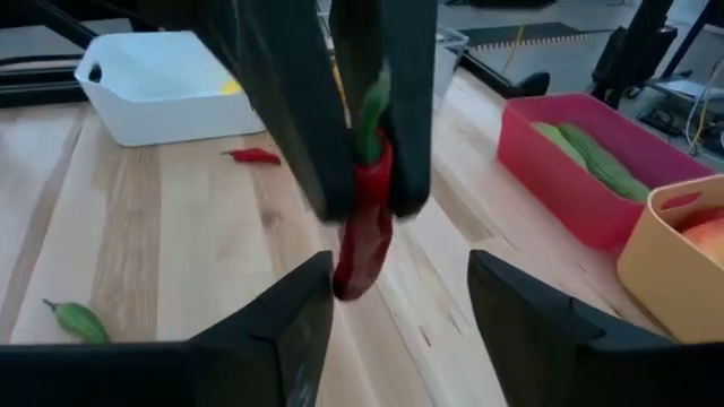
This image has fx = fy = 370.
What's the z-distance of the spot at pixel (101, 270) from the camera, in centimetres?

29.0

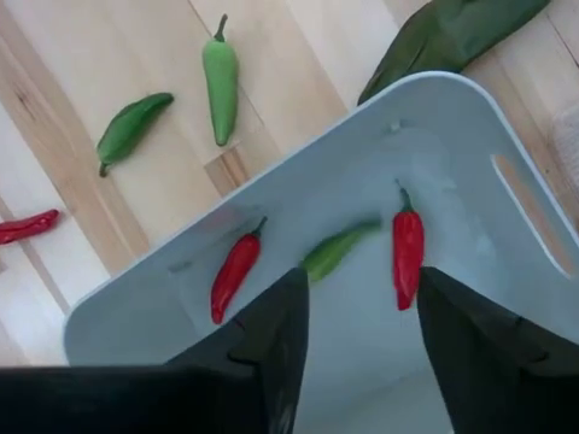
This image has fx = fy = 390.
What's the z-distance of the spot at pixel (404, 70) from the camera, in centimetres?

17.8

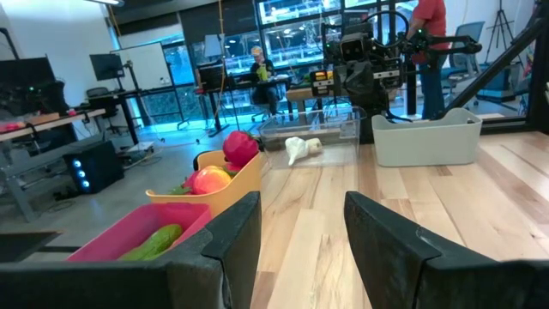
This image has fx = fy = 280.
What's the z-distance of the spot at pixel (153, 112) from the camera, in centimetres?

465.2

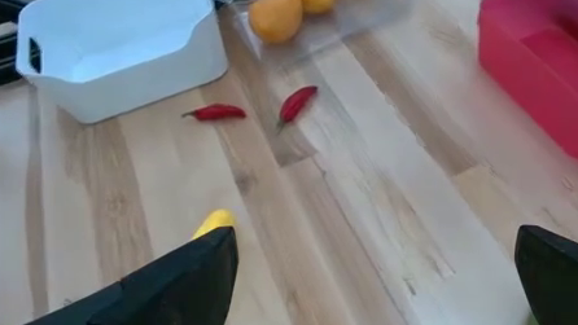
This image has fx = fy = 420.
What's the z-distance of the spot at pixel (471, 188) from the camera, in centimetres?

35.4

